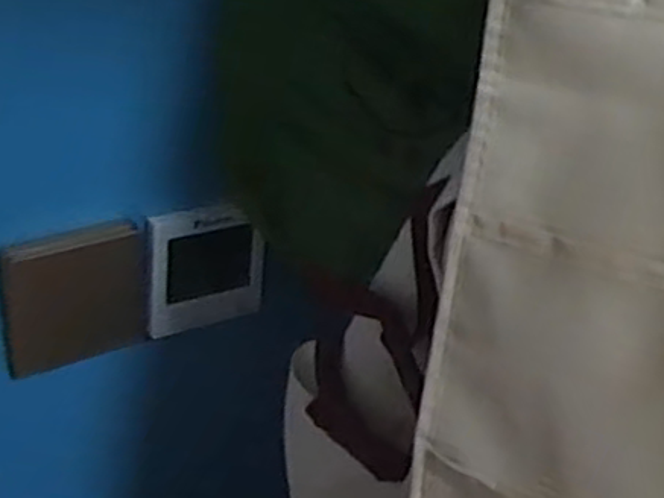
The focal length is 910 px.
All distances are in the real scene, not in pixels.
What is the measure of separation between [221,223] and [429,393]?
24.3 cm

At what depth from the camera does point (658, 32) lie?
0.34 m

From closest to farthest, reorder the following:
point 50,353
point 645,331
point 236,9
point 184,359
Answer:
point 645,331
point 236,9
point 50,353
point 184,359

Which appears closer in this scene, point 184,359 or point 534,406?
point 534,406

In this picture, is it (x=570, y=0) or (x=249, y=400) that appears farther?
(x=249, y=400)

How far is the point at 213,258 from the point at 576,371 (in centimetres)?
31.1

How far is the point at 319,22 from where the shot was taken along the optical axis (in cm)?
53.3

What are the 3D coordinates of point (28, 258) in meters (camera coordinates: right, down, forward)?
(-0.180, 0.006, 0.536)

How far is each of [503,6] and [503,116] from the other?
1.73 inches

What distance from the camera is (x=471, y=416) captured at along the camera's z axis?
40.4 centimetres

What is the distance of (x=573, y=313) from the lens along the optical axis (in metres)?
0.37

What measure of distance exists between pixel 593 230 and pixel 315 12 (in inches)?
9.48

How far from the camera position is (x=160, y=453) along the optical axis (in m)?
0.69

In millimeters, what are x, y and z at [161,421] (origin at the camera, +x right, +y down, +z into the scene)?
(-125, 127, 670)

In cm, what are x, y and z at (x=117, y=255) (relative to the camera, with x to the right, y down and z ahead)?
(-13.4, 0.4, 56.9)

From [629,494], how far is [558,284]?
0.295 feet

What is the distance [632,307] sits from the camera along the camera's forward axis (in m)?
0.35

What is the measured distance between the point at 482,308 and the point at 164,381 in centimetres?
32.5

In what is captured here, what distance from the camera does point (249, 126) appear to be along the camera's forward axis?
22.57 inches

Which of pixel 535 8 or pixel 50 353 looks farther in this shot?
pixel 50 353

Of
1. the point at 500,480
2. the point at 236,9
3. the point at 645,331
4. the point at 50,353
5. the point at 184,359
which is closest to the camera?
the point at 645,331

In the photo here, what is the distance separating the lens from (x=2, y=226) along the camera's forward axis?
525 millimetres

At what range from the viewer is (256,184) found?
0.60 metres
